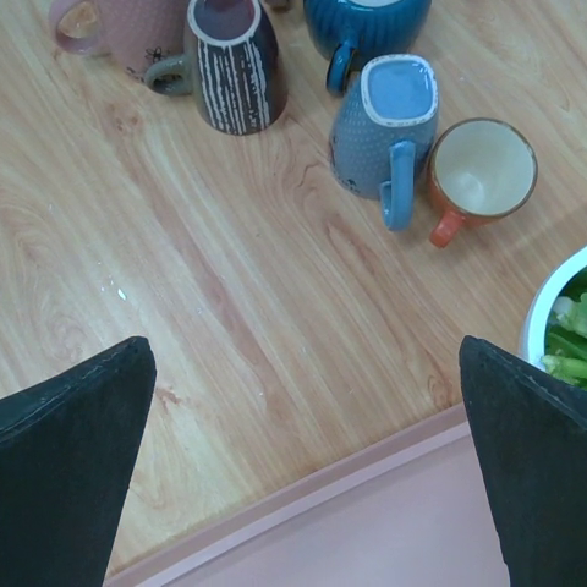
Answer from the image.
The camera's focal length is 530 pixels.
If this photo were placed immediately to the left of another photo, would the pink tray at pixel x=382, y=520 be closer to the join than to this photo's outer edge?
Yes.
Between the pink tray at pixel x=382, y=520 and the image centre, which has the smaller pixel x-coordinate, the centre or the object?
The centre.
